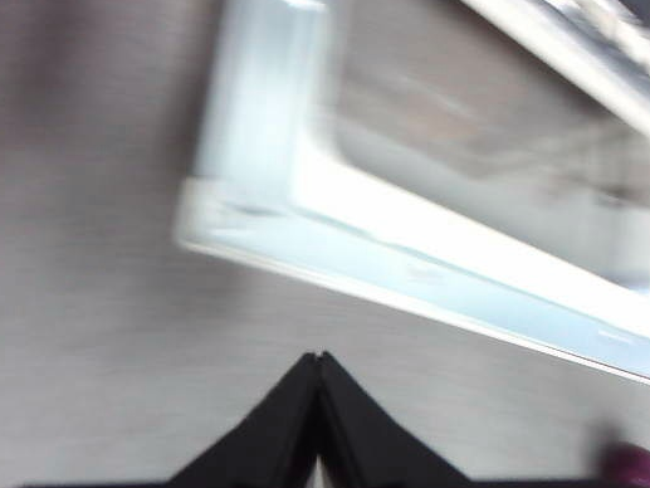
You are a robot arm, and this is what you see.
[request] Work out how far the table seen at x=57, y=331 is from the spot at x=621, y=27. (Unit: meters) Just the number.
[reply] 0.292
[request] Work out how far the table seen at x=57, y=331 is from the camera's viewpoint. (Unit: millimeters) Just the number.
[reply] 184
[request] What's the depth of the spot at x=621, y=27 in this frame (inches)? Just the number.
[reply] 11.5
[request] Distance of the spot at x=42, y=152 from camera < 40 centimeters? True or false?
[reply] true
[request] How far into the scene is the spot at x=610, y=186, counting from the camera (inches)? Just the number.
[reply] 14.0
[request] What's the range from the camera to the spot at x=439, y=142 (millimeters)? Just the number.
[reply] 281
